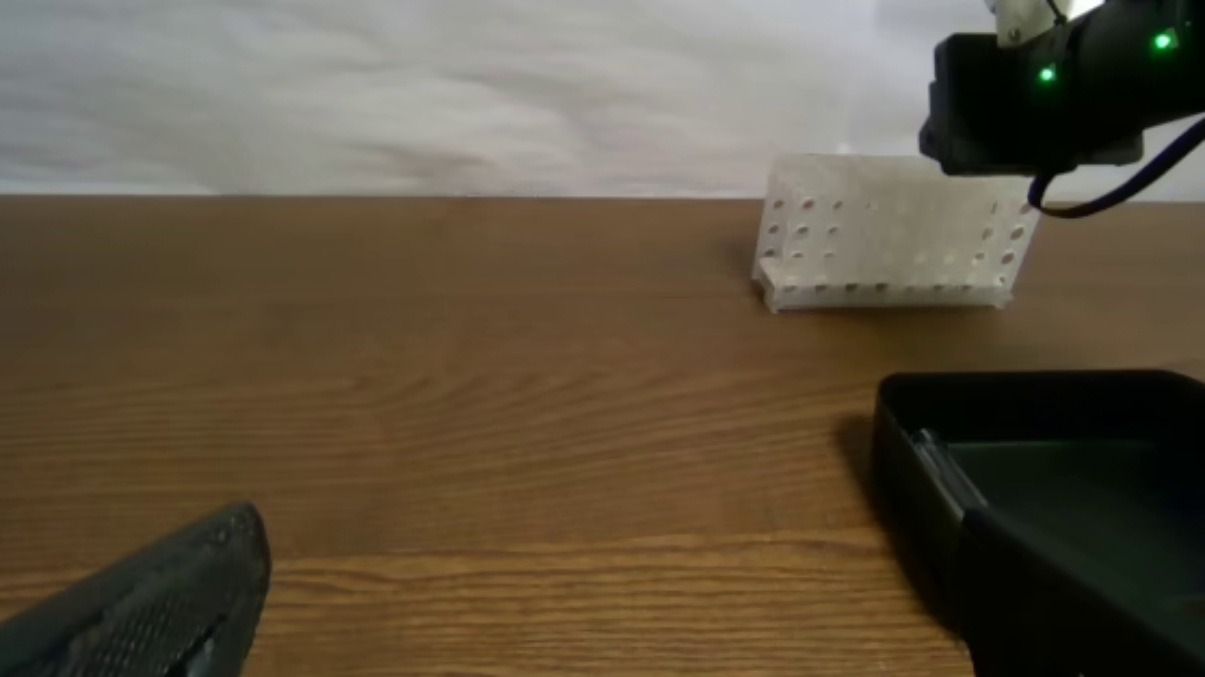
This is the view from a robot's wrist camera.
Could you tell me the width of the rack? around 10.5 cm
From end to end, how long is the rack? around 18.9 cm
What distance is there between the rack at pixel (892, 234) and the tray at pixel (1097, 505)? around 19.9 cm
